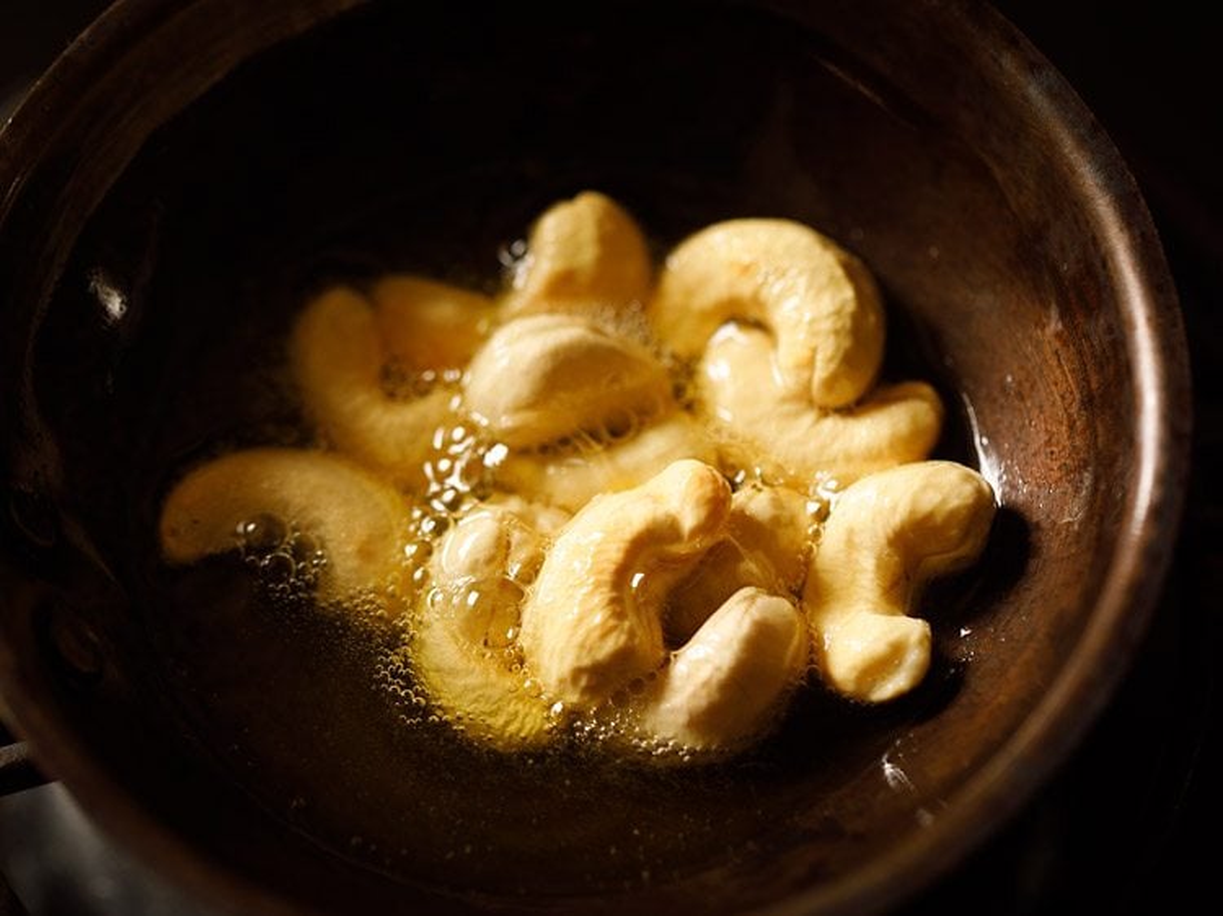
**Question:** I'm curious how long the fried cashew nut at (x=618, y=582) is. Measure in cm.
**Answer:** 3 centimetres.

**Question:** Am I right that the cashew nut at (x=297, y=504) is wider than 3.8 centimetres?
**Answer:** No.

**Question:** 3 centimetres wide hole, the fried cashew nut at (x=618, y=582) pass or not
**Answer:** Yes.

